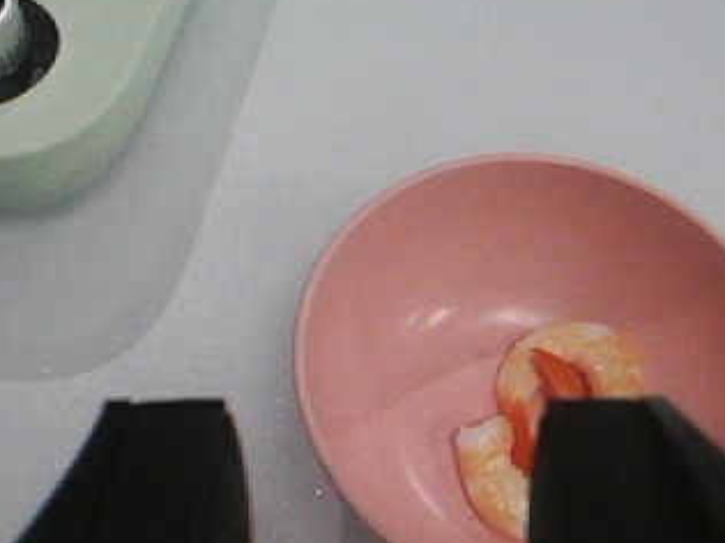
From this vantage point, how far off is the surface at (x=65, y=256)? Around 38.2 centimeters.
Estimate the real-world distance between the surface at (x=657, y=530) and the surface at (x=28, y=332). It's about 30.3 centimeters.
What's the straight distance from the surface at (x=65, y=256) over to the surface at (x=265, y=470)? About 10.2 centimeters.
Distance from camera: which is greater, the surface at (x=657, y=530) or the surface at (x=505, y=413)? The surface at (x=505, y=413).
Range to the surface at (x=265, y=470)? That's 34.5 centimeters.
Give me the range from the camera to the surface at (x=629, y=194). About 33.7 centimeters from the camera.
